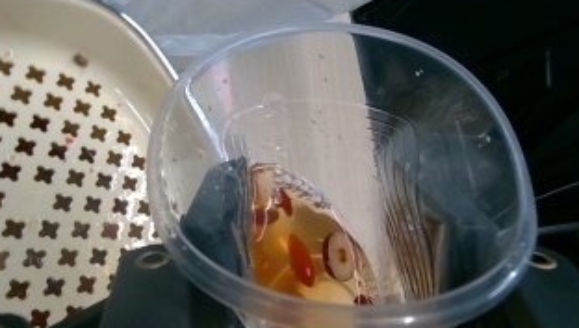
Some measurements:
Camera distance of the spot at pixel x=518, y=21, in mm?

It's 1431 mm away.

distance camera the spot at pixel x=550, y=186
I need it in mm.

I'd say 1770 mm.

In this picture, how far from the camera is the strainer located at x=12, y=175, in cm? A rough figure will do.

Maybe 14 cm.

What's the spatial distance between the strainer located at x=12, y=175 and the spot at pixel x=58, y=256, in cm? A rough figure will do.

About 3 cm.

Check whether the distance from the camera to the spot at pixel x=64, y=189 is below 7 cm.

No

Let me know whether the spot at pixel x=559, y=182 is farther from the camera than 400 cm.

No

